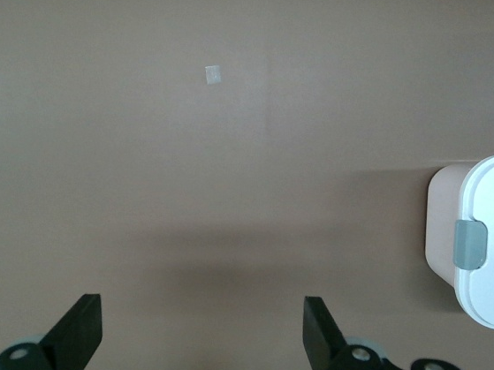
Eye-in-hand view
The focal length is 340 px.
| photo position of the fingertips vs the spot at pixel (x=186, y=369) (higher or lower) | higher |
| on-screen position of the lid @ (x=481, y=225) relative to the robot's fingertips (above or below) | above |
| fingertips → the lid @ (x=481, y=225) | 0.430 m |
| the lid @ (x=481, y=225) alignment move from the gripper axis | 0.336 m right / 0.027 m down |
